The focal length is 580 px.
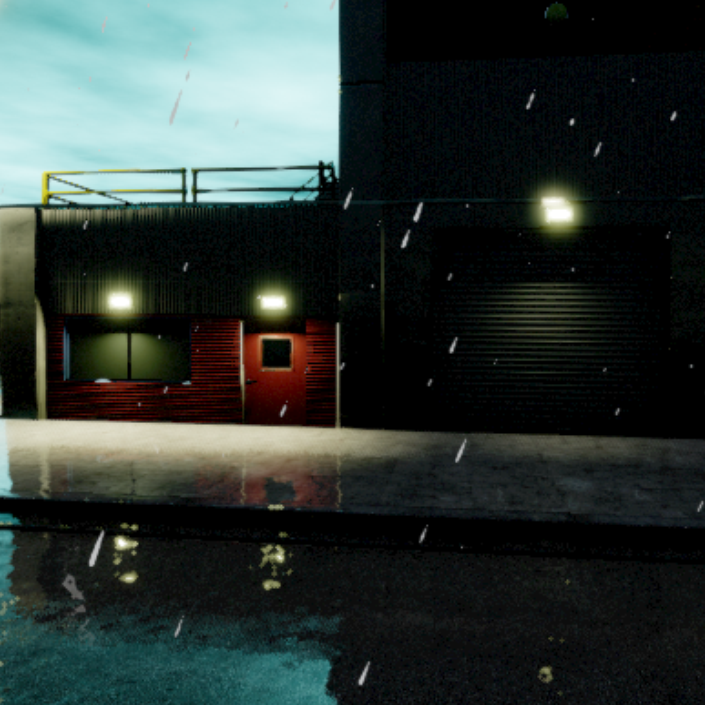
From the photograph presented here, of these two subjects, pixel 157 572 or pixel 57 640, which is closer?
pixel 57 640

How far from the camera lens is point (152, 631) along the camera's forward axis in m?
5.37

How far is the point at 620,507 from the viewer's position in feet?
24.4

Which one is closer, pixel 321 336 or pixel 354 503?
pixel 354 503

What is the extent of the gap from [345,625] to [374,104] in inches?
409

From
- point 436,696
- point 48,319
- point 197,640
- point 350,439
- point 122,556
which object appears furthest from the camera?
point 48,319

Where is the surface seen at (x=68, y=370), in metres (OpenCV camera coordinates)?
(-6.58, 0.40, 14.37)

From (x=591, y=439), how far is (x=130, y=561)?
865cm

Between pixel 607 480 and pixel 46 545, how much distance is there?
7657mm

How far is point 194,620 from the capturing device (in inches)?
217

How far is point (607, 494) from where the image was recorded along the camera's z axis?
26.2ft

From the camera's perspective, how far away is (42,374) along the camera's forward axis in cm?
1432

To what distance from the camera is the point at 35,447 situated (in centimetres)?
1146

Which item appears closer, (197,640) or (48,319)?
(197,640)

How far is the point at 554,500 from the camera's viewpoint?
780 centimetres

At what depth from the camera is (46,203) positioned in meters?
14.8

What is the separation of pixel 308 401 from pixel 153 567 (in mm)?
6751

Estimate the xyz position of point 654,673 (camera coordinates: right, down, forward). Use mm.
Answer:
(2382, 2508, 4435)

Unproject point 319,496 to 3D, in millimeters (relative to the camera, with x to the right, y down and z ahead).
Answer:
(-412, 1975, 8179)

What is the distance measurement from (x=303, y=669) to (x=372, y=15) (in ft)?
40.0

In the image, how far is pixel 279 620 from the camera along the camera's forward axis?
5.46 m

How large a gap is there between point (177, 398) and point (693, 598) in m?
11.1

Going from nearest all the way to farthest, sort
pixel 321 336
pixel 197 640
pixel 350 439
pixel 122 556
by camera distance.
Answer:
pixel 197 640, pixel 122 556, pixel 350 439, pixel 321 336
